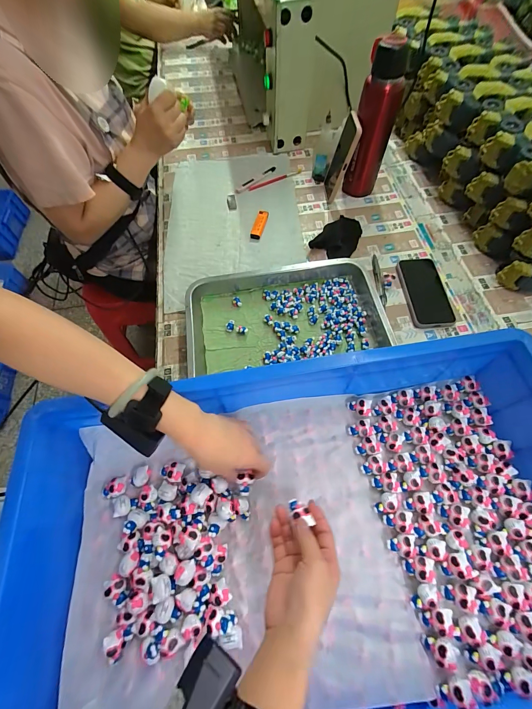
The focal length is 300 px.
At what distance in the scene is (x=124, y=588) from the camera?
0.371 m

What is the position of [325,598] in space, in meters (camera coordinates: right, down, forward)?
(0.052, 0.213, 0.263)

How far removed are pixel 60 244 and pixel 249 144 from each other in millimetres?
594

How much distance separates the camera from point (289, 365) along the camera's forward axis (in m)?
0.379

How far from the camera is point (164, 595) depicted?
0.347 metres

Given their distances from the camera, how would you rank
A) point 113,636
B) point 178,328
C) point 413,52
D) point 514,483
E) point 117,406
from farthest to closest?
point 413,52
point 178,328
point 514,483
point 113,636
point 117,406

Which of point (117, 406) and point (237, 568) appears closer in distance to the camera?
point (117, 406)

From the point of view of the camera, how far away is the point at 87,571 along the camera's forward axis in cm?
38.8

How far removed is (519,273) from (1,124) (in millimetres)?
922

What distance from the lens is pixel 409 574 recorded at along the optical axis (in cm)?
37.1

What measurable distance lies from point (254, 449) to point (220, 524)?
0.120 metres

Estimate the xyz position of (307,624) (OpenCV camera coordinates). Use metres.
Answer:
(0.034, 0.223, 0.250)

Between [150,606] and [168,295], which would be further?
[168,295]

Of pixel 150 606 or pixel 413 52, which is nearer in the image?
pixel 150 606

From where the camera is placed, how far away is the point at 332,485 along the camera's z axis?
1.391 ft

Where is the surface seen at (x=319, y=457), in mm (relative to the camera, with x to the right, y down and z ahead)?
(78, 150, 441)

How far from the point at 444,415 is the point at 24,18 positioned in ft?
3.101

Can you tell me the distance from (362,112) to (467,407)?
1.937 ft

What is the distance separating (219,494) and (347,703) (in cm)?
25.5

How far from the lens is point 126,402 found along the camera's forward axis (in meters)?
0.304

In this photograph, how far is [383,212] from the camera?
73.1cm

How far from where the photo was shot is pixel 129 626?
1.164 feet

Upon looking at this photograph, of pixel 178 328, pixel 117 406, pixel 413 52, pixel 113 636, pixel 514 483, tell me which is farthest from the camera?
pixel 413 52
